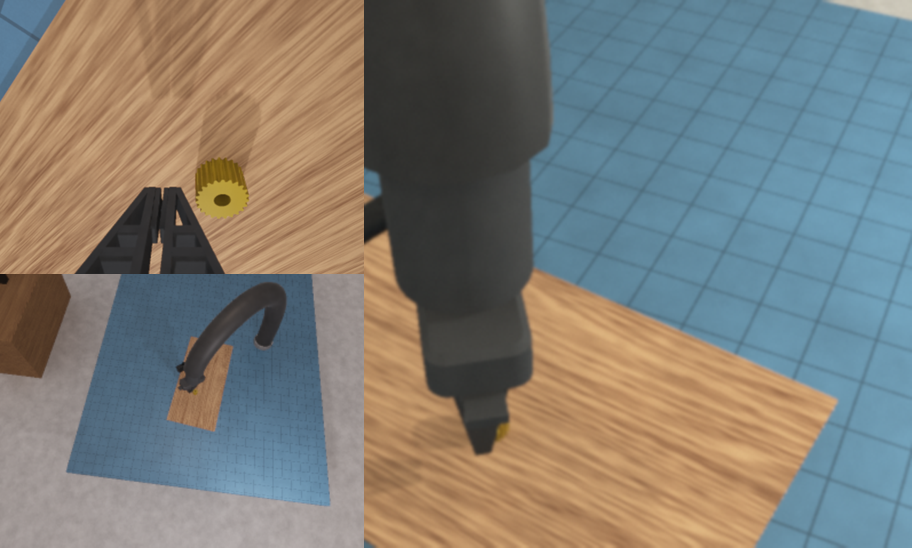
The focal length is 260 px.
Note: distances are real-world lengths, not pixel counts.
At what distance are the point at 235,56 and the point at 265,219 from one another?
0.279 feet

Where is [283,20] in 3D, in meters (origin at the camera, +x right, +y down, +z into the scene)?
(0.033, -0.038, 0.084)

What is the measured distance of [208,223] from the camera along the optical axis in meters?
0.135

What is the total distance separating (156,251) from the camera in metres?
0.148

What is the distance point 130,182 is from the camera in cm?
12.2

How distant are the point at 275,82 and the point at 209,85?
0.024 metres

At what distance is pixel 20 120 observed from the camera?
0.106 meters

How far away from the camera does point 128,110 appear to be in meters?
0.102

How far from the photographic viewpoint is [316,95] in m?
0.097

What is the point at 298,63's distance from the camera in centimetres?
9.1

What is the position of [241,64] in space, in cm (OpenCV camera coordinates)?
(2.1, -2.5, 9.2)

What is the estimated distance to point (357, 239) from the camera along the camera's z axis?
0.456 ft

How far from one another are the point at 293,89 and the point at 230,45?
29 mm

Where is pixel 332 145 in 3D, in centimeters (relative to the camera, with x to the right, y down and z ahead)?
(6.3, 0.4, 10.8)

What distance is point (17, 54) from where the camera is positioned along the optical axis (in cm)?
9.5

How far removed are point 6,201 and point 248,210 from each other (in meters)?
0.119
